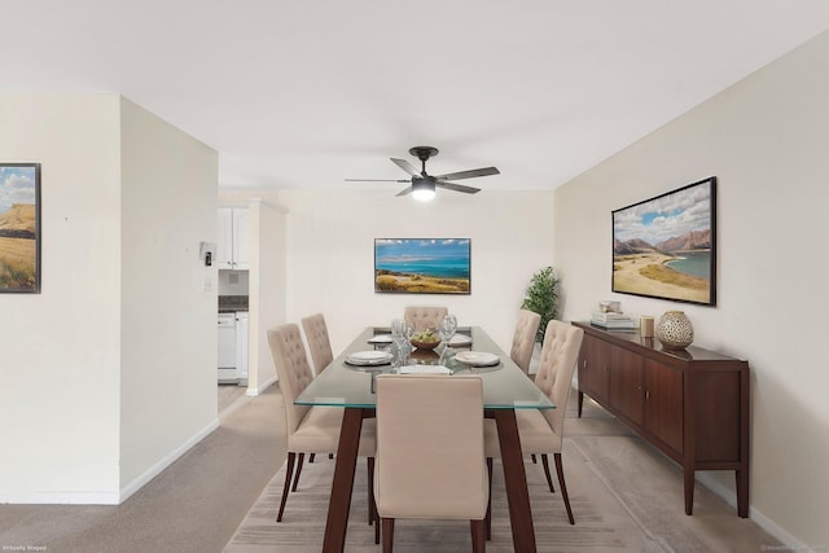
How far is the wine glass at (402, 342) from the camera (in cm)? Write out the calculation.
Edges: (400, 319), (402, 366)
Real size: about 29.7 cm
Apparent size = sqrt((402 - 400)^2 + (366 - 319)^2) = 47 px
Focal length: about 420 px
Distance from the camera = focal length * real size / apparent size = 420 * 29.7 / 47 = 265.4 cm
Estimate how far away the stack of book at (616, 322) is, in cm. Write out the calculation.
Edges: (590, 319), (635, 323)
Real size: about 37.0 cm
Apparent size = sqrt((635 - 590)^2 + (323 - 319)^2) = 45 px
Distance from the camera = focal length * real size / apparent size = 420 * 37.0 / 45 = 345.3 cm
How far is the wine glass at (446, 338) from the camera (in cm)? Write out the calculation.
Edges: (451, 314), (440, 363)
Real size: about 36.2 cm
Apparent size = sqrt((451 - 440)^2 + (363 - 314)^2) = 50 px
Distance from the camera = focal length * real size / apparent size = 420 * 36.2 / 50 = 304.1 cm
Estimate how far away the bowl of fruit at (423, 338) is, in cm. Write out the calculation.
Edges: (410, 339), (440, 339)
Real size: about 21.6 cm
Apparent size = 440 - 410 = 30 px
Distance from the camera = focal length * real size / apparent size = 420 * 21.6 / 30 = 302.4 cm
